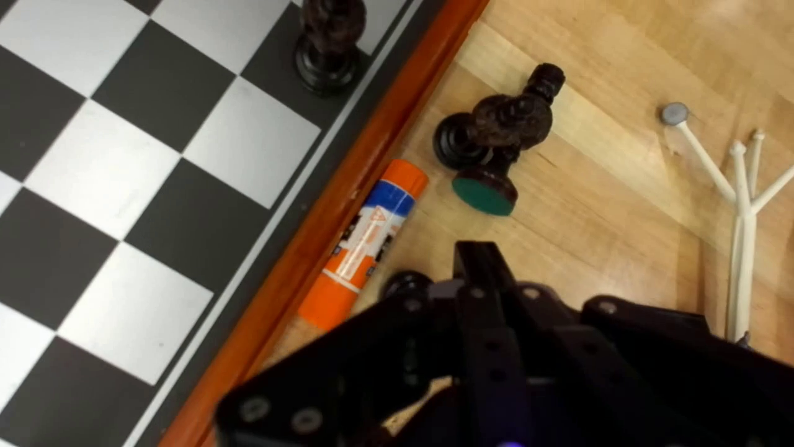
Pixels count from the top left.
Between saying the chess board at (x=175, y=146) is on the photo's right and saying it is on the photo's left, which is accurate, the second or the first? The second
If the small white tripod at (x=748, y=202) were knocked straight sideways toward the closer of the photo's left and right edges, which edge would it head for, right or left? Right
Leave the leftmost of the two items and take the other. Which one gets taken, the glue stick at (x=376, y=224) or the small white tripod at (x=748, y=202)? The small white tripod
